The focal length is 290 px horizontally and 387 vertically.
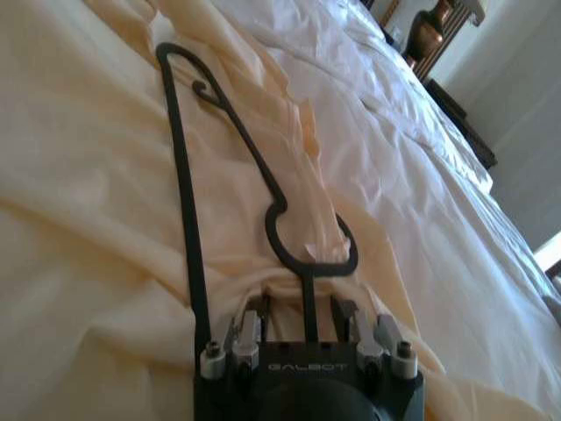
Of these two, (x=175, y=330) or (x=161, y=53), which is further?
(x=161, y=53)

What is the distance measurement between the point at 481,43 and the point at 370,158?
270.2 cm

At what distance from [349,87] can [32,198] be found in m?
0.62

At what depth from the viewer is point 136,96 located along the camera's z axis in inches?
8.77

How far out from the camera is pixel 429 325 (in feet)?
1.04

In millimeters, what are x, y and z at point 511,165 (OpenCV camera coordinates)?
(2118, -355, 2625)

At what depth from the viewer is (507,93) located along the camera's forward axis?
267.2 cm

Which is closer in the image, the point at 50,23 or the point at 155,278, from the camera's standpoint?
the point at 155,278

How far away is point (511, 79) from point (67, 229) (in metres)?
3.50

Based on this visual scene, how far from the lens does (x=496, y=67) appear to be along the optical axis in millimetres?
2672

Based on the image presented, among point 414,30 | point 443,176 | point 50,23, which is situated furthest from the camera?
point 414,30

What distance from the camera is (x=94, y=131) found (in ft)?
0.61

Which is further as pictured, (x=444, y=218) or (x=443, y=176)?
(x=443, y=176)

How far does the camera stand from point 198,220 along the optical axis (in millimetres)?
199

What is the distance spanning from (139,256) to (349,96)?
20.18 inches

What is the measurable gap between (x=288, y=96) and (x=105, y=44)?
0.25 metres

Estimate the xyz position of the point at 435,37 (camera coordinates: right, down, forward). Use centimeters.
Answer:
(94.5, -83.5, 176.0)

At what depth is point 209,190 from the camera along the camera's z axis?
22.1 cm

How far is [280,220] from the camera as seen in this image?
24.6cm

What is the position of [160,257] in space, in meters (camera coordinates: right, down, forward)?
(-0.072, 0.018, 0.167)

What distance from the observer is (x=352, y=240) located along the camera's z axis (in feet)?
0.89

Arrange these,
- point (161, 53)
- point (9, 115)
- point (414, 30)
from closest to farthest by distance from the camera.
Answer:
point (9, 115), point (161, 53), point (414, 30)

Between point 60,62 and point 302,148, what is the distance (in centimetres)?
21.2
